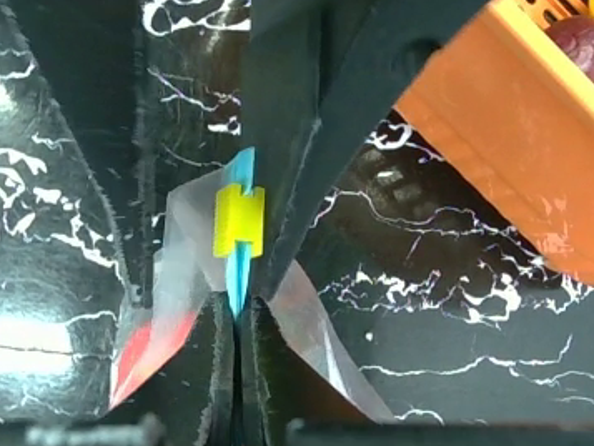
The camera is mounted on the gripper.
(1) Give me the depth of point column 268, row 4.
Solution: It's 5.4 inches away.
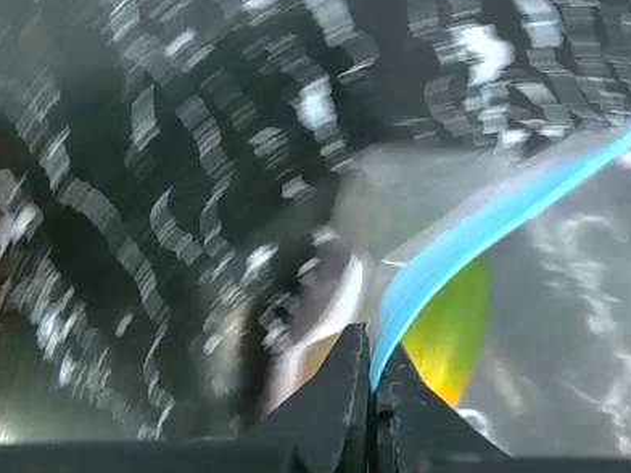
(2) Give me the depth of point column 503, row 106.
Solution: It's 16.6 inches away.
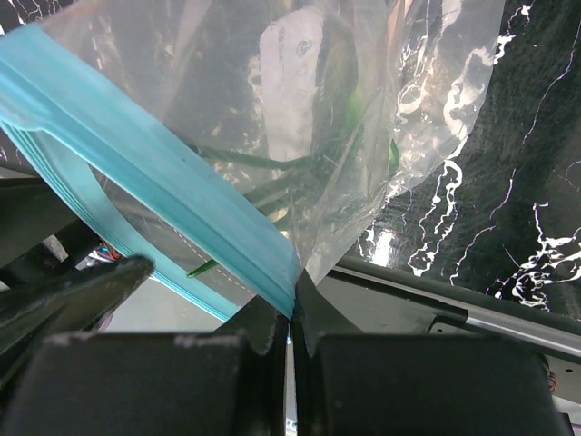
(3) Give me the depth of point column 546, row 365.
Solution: It's 15.5 inches away.
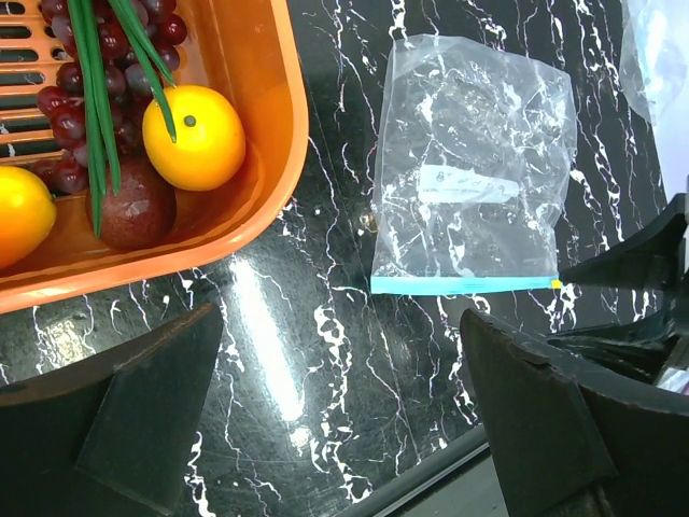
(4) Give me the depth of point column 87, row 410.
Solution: It's 2.8 inches away.
